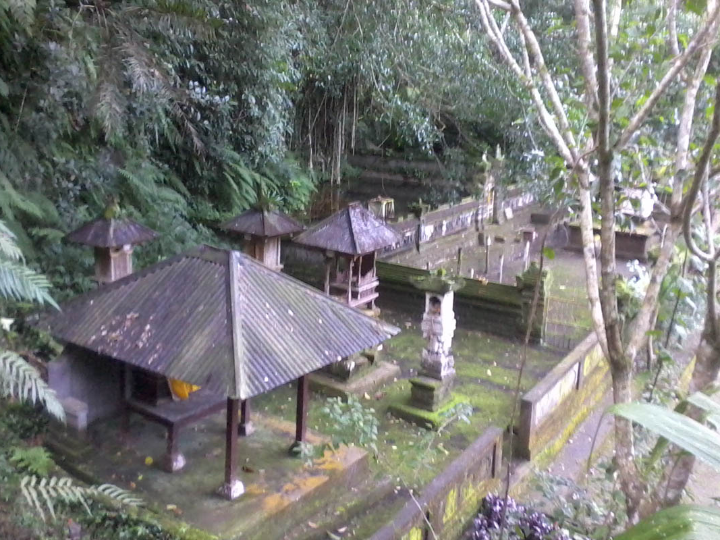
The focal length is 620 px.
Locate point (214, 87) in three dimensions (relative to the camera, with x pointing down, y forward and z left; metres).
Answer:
(-2.60, 8.71, 2.07)

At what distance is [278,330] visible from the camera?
4.13 meters

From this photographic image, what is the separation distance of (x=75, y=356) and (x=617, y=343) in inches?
159

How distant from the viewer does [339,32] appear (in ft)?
33.8

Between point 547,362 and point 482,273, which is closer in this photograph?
point 547,362

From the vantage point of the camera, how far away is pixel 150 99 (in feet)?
24.6

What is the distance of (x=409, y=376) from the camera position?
25.7 ft

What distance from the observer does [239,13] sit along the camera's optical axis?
7807 mm

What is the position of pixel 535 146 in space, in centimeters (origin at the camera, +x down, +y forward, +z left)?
(-216, 1090, -308)

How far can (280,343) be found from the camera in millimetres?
4045

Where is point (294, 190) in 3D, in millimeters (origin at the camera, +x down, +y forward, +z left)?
(-1555, 11930, 1273)

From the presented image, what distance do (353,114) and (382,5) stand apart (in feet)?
9.67

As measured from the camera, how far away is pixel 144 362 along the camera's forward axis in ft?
12.8

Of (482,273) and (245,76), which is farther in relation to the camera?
(482,273)

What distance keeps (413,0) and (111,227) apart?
6.73 metres

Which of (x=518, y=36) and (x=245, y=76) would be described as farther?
(x=518, y=36)

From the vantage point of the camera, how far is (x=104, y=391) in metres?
5.10

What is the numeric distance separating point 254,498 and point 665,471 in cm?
268

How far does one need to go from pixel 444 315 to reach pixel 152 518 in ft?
12.6

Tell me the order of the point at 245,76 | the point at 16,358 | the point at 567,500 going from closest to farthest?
the point at 16,358, the point at 567,500, the point at 245,76

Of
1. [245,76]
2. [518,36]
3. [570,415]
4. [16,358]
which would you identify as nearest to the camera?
[16,358]

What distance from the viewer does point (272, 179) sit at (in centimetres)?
1142

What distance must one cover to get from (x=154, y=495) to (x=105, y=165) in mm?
5393
